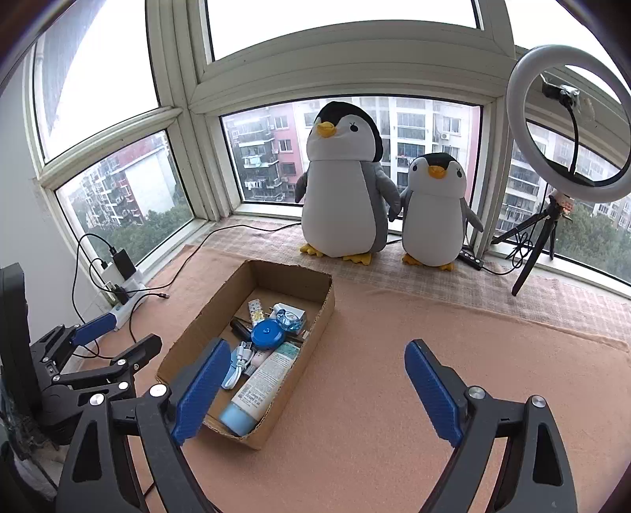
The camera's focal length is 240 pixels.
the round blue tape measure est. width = 4 cm.
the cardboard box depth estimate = 41 cm.
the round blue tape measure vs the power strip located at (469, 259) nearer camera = The round blue tape measure.
